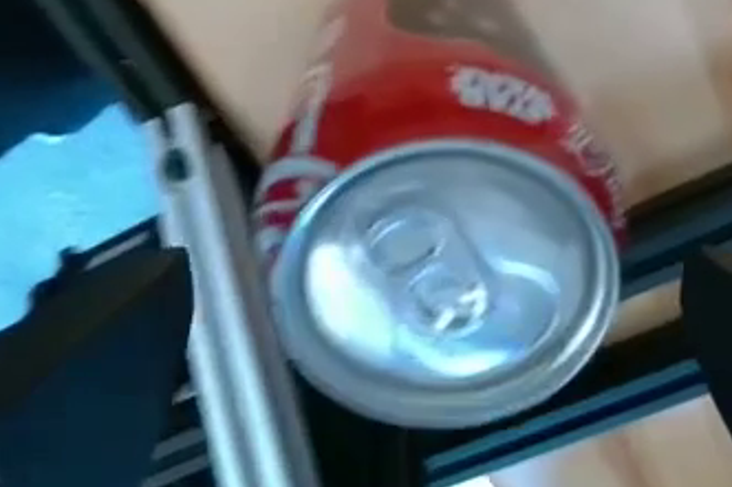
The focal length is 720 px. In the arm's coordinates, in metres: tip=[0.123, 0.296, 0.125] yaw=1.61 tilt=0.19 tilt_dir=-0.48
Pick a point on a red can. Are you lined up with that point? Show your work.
Red can: at (437, 278)
Spot straight below the gripper: (455, 270)
Error right in the image ≈ -0.002 m
Error up in the image ≈ -0.002 m
Image right, in the arm's axes = (cos(yaw), sin(yaw)) = (cos(1.61), sin(1.61)) = (-0.039, 0.999)
Image up, in the arm's axes = (-sin(yaw), cos(yaw)) = (-0.999, -0.039)
Move = error right × image right + error up × image up = -0.002 × (-0.039, 0.999) + (-0.002) × (-0.999, -0.039) = (0.002, -0.002) m
Goal = tip + move = (0.123, 0.296) + (0.002, -0.002) = (0.125, 0.294) m
Length of the move = √(0.002² + (-0.002)²) = 0.003 m
Lined up (within 0.02 m)? 0.003 < 0.02, so yes
